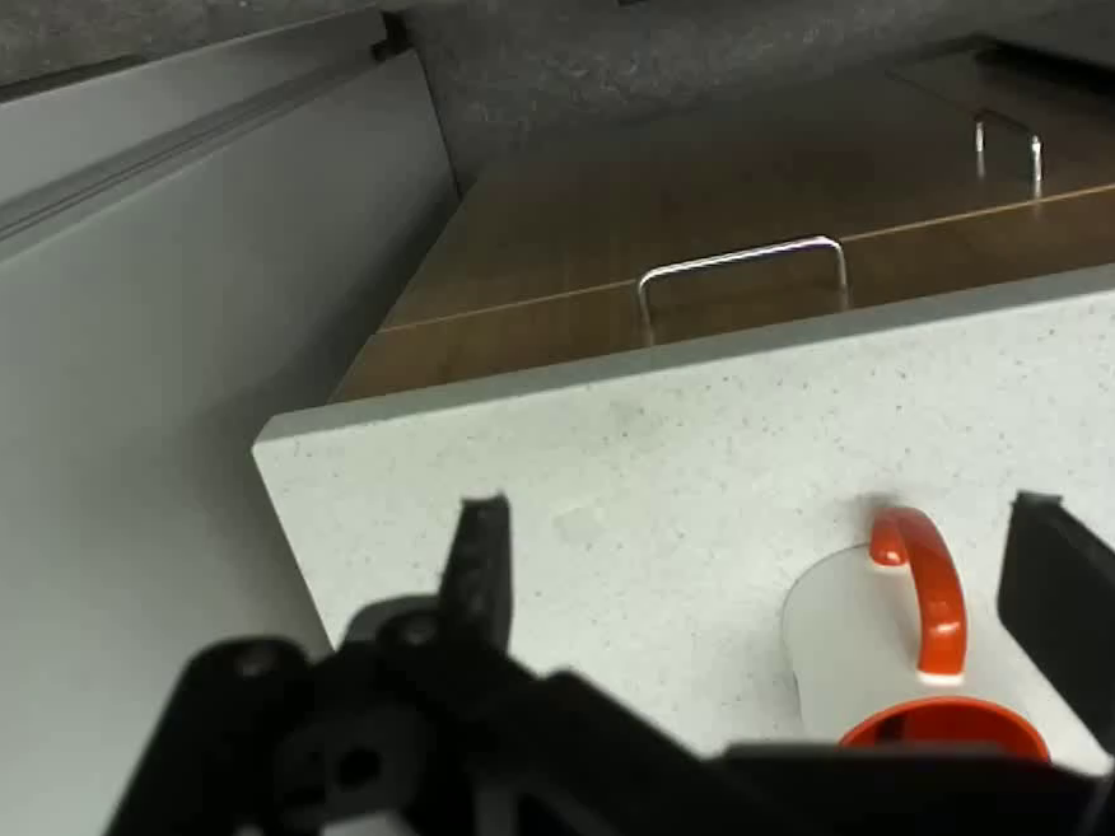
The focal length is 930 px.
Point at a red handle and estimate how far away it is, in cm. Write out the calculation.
Location: (905, 541)
Edges: (890, 508), (960, 673)
Apparent size = √((960 - 890)² + (673 - 508)²) = 179 px
Real size ≈ 7.3 cm
Depth = focal length × real size / apparent size = 930 × 7.3 / 179 = 37.9 cm
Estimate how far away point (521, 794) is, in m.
0.091
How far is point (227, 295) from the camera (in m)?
0.580
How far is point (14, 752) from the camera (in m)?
0.360
